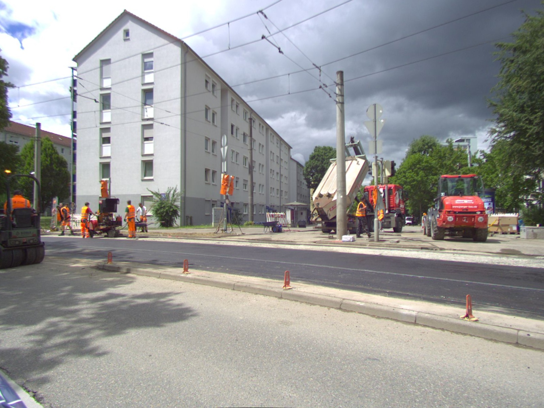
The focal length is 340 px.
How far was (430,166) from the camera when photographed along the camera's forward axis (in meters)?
51.4

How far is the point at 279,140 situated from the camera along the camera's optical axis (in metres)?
59.5

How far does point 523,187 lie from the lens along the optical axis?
36119 mm

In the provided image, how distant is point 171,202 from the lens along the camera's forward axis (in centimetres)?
2298

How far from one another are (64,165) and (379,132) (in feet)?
190

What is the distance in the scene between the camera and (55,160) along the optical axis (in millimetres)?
54204

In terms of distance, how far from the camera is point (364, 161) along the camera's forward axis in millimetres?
19223

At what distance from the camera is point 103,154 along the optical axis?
2730cm

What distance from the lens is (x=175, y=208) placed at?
22957 millimetres

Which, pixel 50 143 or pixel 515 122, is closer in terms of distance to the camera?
pixel 515 122

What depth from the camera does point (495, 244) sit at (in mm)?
12389

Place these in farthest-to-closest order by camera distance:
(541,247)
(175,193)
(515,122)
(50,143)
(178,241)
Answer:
(50,143) > (515,122) > (175,193) > (178,241) > (541,247)

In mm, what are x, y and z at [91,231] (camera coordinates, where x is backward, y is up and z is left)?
(-16728, -1353, 9142)

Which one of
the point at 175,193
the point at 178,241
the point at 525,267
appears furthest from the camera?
the point at 175,193

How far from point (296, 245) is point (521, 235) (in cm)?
1136

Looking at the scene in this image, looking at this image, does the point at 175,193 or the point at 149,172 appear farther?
the point at 149,172

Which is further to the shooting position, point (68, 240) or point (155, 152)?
point (155, 152)

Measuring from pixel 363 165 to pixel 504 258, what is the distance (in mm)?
10319

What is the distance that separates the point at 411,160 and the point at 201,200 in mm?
36386

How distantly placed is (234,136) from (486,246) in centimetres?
2909

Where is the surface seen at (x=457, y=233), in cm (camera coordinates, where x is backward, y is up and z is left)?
(-1704, -140, -903)

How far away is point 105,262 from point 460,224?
12.5m

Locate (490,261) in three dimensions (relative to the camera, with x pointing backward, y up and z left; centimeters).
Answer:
(-893, -142, -556)
